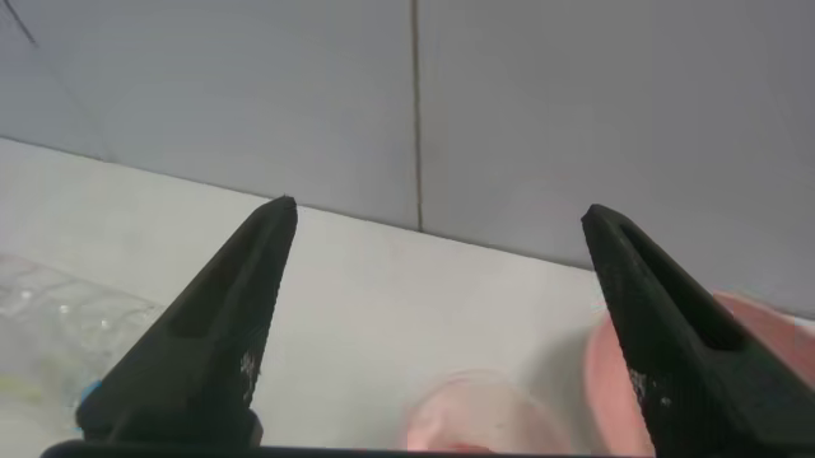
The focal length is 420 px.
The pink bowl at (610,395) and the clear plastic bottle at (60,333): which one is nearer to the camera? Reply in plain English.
Looks like the pink bowl.
